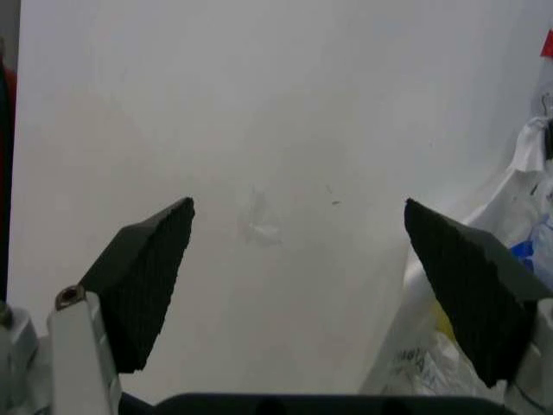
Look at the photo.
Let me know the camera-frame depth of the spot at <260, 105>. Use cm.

43

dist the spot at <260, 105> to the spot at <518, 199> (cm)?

39

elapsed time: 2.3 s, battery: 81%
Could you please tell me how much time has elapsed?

2.3 s

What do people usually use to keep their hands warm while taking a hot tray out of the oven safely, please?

Oven mitts.

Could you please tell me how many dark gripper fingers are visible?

There are two dark gripper fingers visible.

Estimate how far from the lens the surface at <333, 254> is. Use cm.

45

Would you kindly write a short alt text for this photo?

A robot gripper's open black fingers over a plain pale surface, with crumpled plastic at the right edge.

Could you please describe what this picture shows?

It shows a gripper with two ridged black fingers held open in front of a mostly bare, off-white surface with a few small marks, and some crumpled clear and white plastic on the right.

